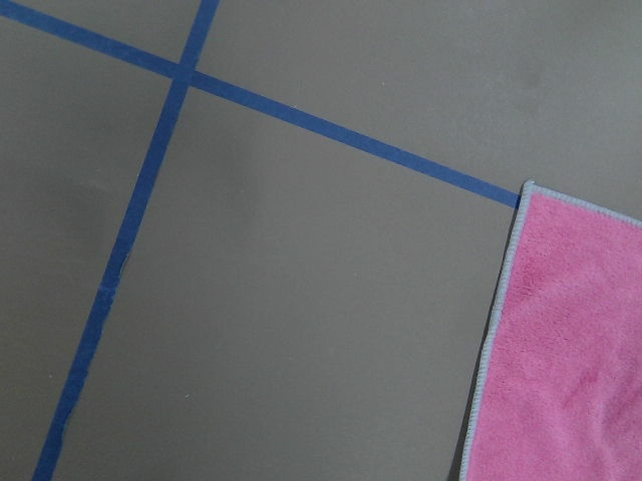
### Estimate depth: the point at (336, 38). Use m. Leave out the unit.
0.31

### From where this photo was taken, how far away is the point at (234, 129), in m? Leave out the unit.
0.29

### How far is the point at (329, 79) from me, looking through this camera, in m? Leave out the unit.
0.30

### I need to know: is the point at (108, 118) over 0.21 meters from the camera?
Yes.

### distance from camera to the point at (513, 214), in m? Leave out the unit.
0.33

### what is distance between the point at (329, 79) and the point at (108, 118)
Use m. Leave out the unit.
0.14

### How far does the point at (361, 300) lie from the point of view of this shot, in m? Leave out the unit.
0.31

